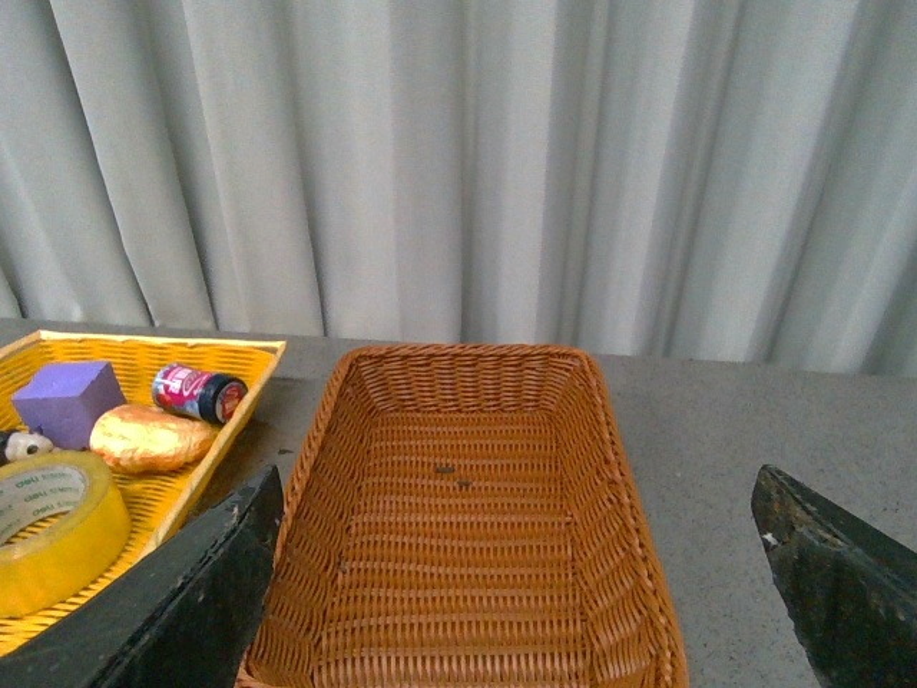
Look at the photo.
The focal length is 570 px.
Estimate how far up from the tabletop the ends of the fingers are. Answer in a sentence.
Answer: The fingertips are 277 mm off the tabletop.
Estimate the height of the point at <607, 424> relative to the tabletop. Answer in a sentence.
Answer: Measured up from the tabletop, the point at <607, 424> is at 72 mm.
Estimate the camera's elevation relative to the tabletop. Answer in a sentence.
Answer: The camera is 346 mm above the tabletop.
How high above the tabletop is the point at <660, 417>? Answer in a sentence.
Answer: Measured up from the tabletop, the point at <660, 417> is at 0 mm.
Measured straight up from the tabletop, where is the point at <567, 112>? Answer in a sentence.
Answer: Relative to the tabletop, the height of the point at <567, 112> is 277 mm.
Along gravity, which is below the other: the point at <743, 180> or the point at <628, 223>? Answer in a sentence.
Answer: The one that's lower is the point at <628, 223>.
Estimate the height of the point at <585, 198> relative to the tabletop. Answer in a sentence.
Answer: Measured up from the tabletop, the point at <585, 198> is at 183 mm.
